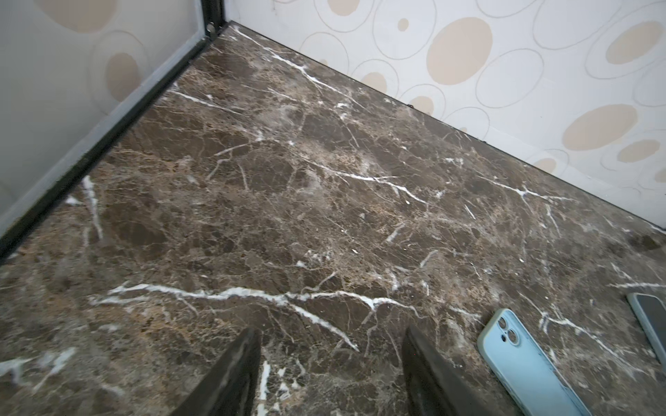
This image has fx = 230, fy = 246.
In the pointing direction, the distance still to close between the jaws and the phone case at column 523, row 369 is 106 mm.
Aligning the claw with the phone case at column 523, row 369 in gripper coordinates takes 237 mm right and 203 mm down.
